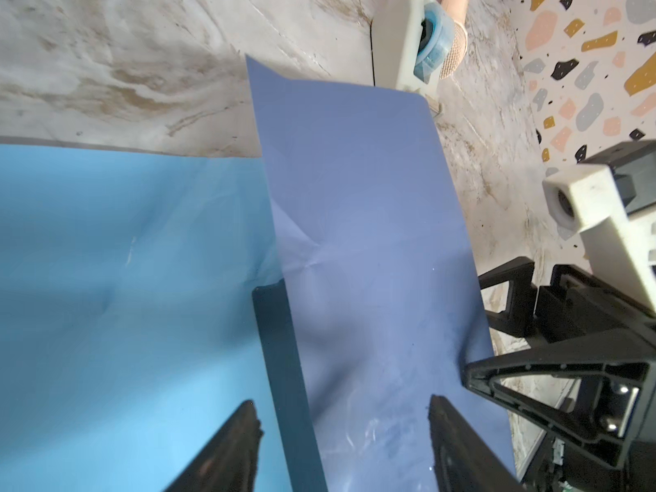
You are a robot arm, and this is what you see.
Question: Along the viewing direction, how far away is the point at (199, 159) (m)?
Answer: 0.168 meters

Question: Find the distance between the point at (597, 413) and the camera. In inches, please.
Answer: 5.0 inches

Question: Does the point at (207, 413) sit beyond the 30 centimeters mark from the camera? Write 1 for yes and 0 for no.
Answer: 0

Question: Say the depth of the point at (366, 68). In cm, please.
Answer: 26.7 centimeters

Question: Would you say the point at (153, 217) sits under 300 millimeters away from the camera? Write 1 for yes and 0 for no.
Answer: 1

